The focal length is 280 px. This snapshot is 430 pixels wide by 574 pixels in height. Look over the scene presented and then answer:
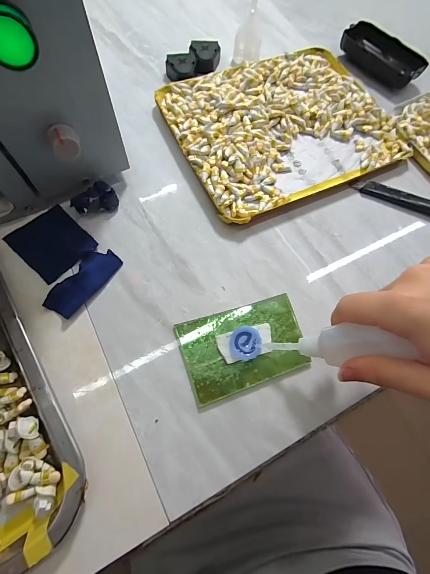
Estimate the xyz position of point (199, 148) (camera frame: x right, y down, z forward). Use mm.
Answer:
(-16, -145, 294)

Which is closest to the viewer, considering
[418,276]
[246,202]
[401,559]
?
[418,276]

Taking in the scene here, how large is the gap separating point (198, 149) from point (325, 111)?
162 mm

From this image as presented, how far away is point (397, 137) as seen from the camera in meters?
0.32

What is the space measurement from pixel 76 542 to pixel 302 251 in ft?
0.95

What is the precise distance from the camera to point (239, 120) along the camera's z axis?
1.034 feet

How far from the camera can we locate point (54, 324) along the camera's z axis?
0.786 feet

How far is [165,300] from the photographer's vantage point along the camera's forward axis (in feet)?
0.83

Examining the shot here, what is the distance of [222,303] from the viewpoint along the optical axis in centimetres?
25.7

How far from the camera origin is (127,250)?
268mm

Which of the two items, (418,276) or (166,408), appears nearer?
(418,276)

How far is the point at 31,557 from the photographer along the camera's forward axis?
173 mm

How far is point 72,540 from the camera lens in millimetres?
191

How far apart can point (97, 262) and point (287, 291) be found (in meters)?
0.18

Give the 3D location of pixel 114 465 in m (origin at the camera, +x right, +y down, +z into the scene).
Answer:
(-0.075, 0.133, 0.209)

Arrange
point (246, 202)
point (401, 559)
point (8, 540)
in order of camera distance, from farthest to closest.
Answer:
point (401, 559) > point (246, 202) > point (8, 540)

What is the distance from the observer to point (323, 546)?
11.91 inches

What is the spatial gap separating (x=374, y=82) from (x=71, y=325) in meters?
0.47

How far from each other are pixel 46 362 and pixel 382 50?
551 millimetres

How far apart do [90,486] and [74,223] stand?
221mm

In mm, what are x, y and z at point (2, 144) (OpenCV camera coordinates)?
(-159, -106, 209)

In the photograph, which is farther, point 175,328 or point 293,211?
point 293,211

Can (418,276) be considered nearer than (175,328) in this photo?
Yes
